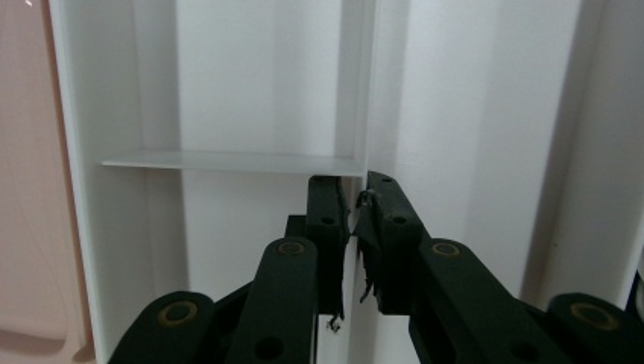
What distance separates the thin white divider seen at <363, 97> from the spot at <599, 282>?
10.8 cm
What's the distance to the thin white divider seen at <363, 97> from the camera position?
11.8 cm
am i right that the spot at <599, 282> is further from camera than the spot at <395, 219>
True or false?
true
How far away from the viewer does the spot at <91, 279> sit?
10.3 cm
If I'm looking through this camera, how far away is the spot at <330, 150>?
12.4 cm
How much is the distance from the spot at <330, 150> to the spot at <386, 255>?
5.7 cm
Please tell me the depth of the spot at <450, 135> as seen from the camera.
12.4 cm
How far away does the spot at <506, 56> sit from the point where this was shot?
11.7 cm
